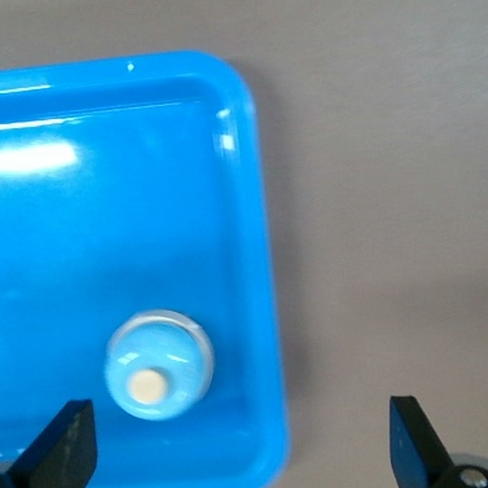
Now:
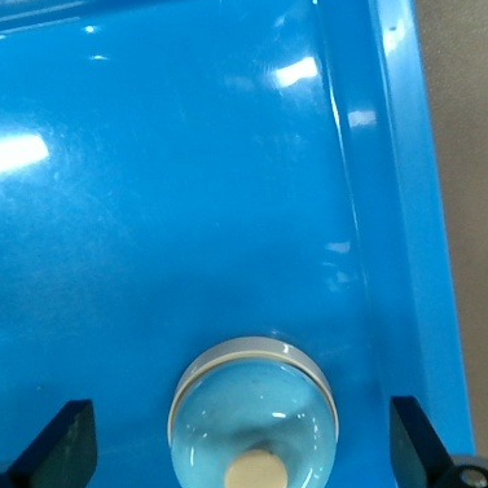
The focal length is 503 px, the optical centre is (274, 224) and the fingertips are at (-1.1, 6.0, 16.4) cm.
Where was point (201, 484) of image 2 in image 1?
[118, 385]
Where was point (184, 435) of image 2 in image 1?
[114, 359]
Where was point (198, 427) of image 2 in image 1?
[123, 356]
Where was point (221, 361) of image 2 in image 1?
[143, 321]
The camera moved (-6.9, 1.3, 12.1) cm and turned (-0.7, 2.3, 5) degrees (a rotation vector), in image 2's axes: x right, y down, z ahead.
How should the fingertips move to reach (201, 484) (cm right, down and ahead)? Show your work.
In image 1: (118, 385)
Lens distortion: small
Corrected for the turn = (118, 385) rotated by (0.7, -2.3, -5) degrees = (111, 394)
Parallax in x = 111 - 201 = -90 px
Pixels from centre = 111 - 274 = -163 px
Depth = (focal length * move right - pixels from centre * move ahead) / parallax = (503 * (-6.9) - (-163) * 12.1) / (-90) = (-3470.7 - (-1972.3)) / (-90) = -1498.4 / (-90) = 16.6 cm
Right of the camera = (x - centre x) * depth / focal length = (201 - 274) * 16.6 / 503 = -2.4 cm
Down from the camera = (y - centre y) * depth / focal length = (484 - 224) * 16.6 / 503 = 8.6 cm
From the fingertips = (right, down, depth) - fingertips = (-2.4, 8.6, 16.6) - (-1.1, 6.0, 16.4) = (-1.3, 2.6, 0.2) cm
Is that point where the fingertips would close? no
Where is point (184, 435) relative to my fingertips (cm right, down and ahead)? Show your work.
In image 1: (114, 359)
Lens distortion: small
Corrected for the turn = (114, 359) rotated by (0.7, -2.3, -5) degrees = (104, 369)
Parallax in x = 104 - 184 = -80 px
Pixels from centre = 104 - 274 = -170 px
Depth = (focal length * move right - pixels from centre * move ahead) / parallax = (503 * (-6.9) - (-170) * 12.1) / (-80) = (-3470.7 - (-2057)) / (-80) = -1413.7 / (-80) = 17.7 cm
Right of the camera = (x - centre x) * depth / focal length = (184 - 274) * 17.7 / 503 = -3.2 cm
Down from the camera = (y - centre y) * depth / focal length = (435 - 224) * 17.7 / 503 = 7.4 cm
From the fingertips = (right, down, depth) - fingertips = (-3.2, 7.4, 17.7) - (-1.1, 6.0, 16.4) = (-2.1, 1.4, 1.3) cm
Is that point where the fingertips would close? maybe
